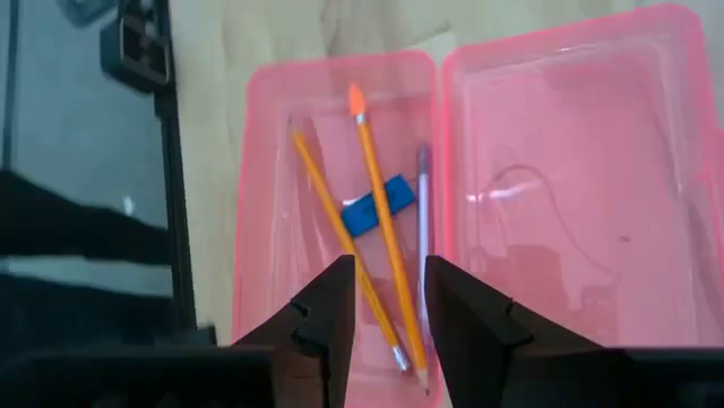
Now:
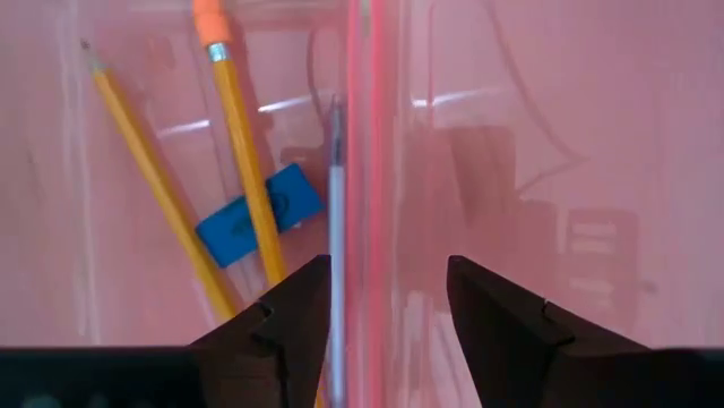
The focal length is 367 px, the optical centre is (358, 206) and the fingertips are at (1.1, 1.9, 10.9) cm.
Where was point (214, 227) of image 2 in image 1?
[351, 211]
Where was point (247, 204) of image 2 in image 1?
[372, 197]
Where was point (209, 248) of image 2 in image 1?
[346, 225]
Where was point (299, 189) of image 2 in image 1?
[401, 187]
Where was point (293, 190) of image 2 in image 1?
[398, 188]
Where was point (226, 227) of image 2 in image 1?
[359, 210]
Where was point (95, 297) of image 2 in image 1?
[278, 252]
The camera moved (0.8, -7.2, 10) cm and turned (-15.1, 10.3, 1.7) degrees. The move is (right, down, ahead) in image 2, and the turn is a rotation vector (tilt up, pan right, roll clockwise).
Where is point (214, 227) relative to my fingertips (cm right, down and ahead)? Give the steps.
Same point in image 1: (351, 211)
Lens distortion: small
Corrected for the turn = (351, 211) rotated by (15.1, -10.3, -1.7) degrees = (281, 112)
Parallax in y = 112 - 227 = -115 px
Pixels from centre = 112 - 206 = -94 px
Depth = (focal length × move down - pixels from centre × move ahead) / parallax = (367 × (-7.2) - (-94) × 10) / (-115) = (-2642.4 - (-940)) / (-115) = -1702.4 / (-115) = 14.8 cm
Right of the camera = (x - centre x) × depth / focal length = (214 - 358) × 14.8 / 367 = -5.8 cm
Down from the camera = (y - centre y) × depth / focal length = (227 - 206) × 14.8 / 367 = 0.8 cm
Offset = (right, down, depth) - fingertips = (-5.8, 0.8, 14.8) - (1.1, 1.9, 10.9) = (-6.9, -1.1, 3.9) cm
Between the fingers? no
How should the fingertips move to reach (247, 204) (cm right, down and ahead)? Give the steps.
Same point in image 1: (372, 197)
Lens distortion: small
Corrected for the turn = (372, 197) rotated by (15.1, -10.3, -1.7) degrees = (303, 97)
Parallax in y = 97 - 204 = -107 px
Pixels from centre = 97 - 206 = -109 px
Depth = (focal length × move down - pixels from centre × move ahead) / parallax = (367 × (-7.2) - (-109) × 10) / (-107) = (-2642.4 - (-1090)) / (-107) = -1552.4 / (-107) = 14.5 cm
Right of the camera = (x - centre x) × depth / focal length = (247 - 358) × 14.5 / 367 = -4.4 cm
Down from the camera = (y - centre y) × depth / focal length = (204 - 206) × 14.5 / 367 = -0.1 cm
Offset = (right, down, depth) - fingertips = (-4.4, -0.1, 14.5) - (1.1, 1.9, 10.9) = (-5.5, -2.0, 3.6) cm
Between the fingers? no
